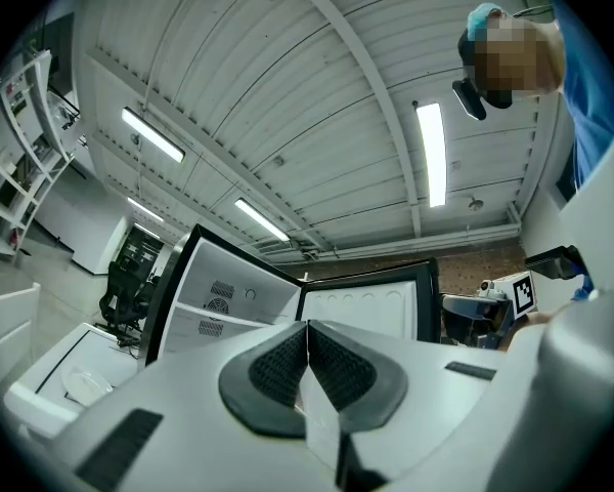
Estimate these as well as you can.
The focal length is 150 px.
point [394, 194] observed depth = 2.01 metres
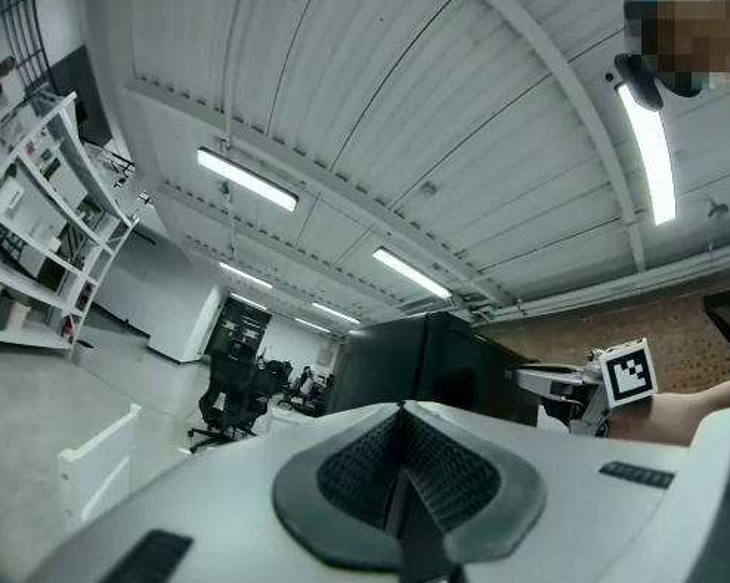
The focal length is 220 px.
point [330, 139] observed depth = 1.80 metres
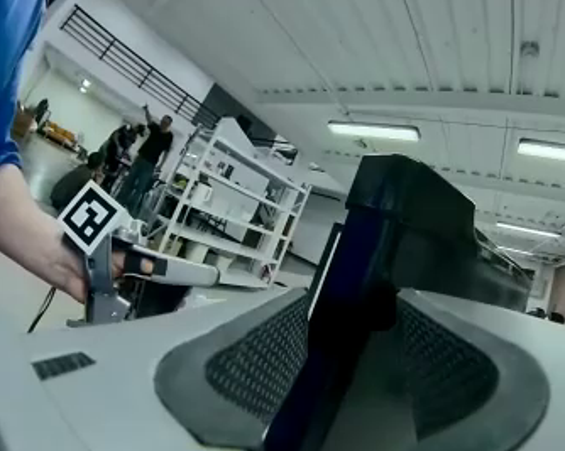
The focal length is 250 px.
point [482, 125] observed depth = 1.98 metres
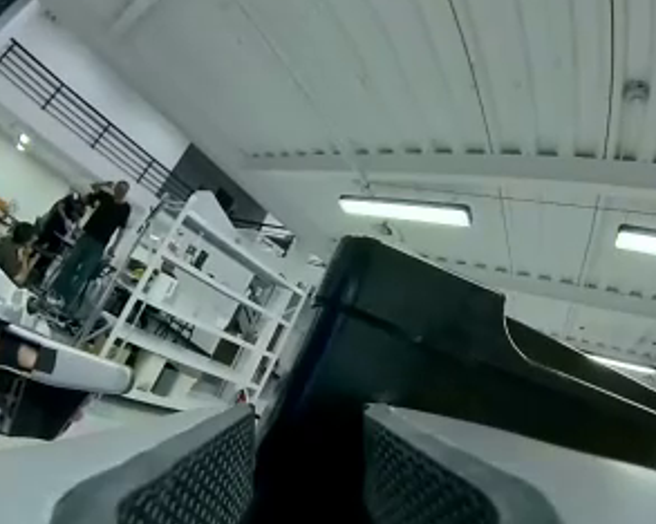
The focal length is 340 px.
point [63, 410] observed depth = 0.23 metres
